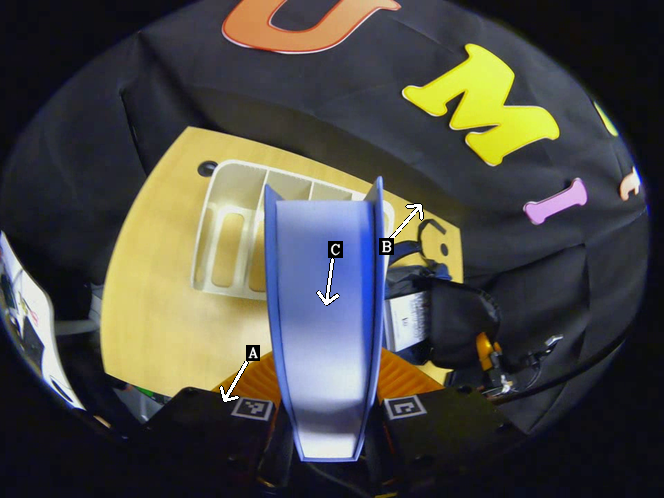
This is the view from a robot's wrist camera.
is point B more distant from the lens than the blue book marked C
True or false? true
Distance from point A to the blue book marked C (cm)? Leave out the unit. 6.5
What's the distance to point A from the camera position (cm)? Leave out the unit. 6.0
